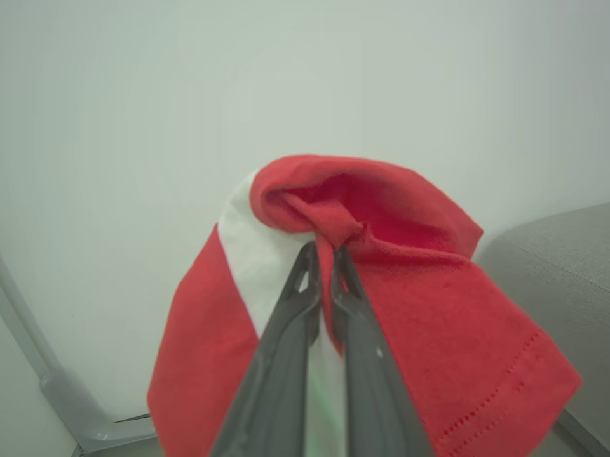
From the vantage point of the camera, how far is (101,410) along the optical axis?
26.53 inches

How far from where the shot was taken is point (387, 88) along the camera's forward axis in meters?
0.553

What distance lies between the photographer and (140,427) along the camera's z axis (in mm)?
631

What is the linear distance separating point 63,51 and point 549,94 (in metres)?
0.870

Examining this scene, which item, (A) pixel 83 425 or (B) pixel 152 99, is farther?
(A) pixel 83 425

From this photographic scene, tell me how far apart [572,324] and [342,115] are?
51.1 cm

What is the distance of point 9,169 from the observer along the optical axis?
0.490 m

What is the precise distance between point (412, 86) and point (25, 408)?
0.898 metres

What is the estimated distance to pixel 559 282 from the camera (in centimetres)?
47.4

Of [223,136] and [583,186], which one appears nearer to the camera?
[223,136]

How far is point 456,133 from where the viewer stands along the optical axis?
23.82 inches

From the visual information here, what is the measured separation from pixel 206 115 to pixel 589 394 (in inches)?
29.34

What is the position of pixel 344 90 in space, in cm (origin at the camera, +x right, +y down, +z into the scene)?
(6.9, -24.0, 54.1)

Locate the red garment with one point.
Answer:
[434, 310]

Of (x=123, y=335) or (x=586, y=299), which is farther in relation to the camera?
(x=123, y=335)

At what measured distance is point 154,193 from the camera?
21.45 inches

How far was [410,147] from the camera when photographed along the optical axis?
59.9cm

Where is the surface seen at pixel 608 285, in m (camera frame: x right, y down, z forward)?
(0.453, 0.084, 0.416)
